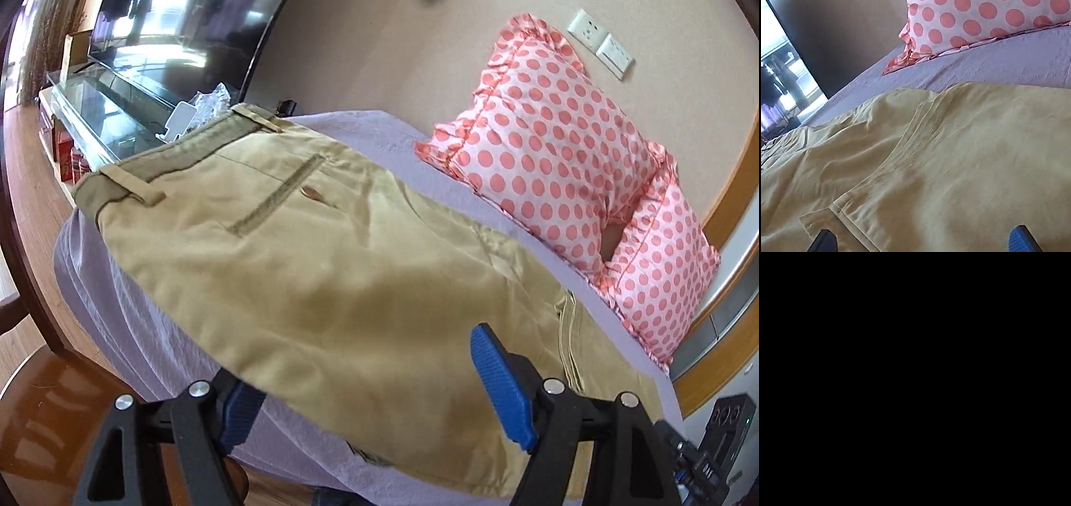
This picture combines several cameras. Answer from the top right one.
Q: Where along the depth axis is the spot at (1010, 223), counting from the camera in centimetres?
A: 12.8 cm or so.
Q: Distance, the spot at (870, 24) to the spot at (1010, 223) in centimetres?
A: Around 79.5 cm, point to point.
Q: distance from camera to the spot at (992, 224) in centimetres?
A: The camera is 13.2 cm from the spot at (992, 224).
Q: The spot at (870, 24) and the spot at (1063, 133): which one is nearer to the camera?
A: It's the spot at (1063, 133).
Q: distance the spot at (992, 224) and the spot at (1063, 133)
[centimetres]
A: That's roughly 7.8 cm.
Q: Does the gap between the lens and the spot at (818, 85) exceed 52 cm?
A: Yes.
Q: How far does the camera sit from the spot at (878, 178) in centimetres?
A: Roughly 22.0 cm from the viewpoint.
